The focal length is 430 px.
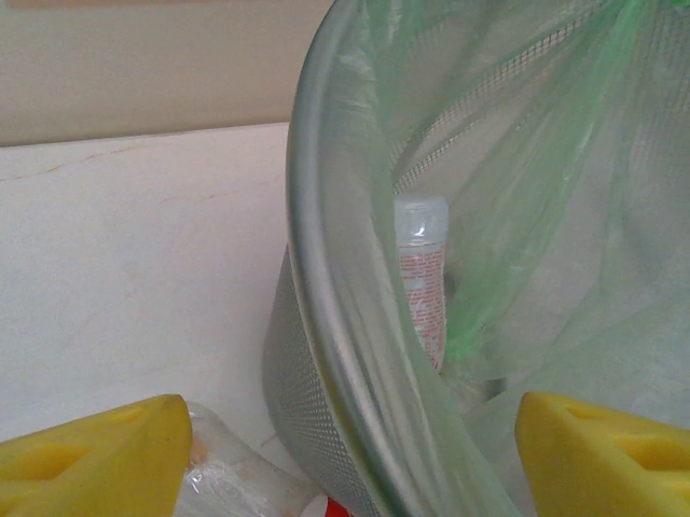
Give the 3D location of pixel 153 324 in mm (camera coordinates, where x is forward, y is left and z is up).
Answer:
(330, 150, -52)

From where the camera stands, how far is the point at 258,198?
0.399 metres

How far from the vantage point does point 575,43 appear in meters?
0.190

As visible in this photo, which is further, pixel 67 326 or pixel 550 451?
pixel 67 326

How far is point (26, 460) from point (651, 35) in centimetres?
25.9

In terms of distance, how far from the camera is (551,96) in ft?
0.697

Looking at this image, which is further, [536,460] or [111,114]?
[111,114]

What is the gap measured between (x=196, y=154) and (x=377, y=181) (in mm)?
345

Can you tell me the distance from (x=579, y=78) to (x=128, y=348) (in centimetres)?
33.9

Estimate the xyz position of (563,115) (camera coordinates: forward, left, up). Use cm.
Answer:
(22.1, -11.4, 7.5)

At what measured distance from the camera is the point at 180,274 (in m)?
0.351

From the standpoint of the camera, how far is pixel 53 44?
298 mm

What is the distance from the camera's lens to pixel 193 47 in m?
0.340

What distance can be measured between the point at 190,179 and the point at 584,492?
0.382 metres

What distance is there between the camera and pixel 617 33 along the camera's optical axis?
7.42 inches

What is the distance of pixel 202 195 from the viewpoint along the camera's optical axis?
38.4 centimetres

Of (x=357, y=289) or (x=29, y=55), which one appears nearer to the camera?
(x=357, y=289)
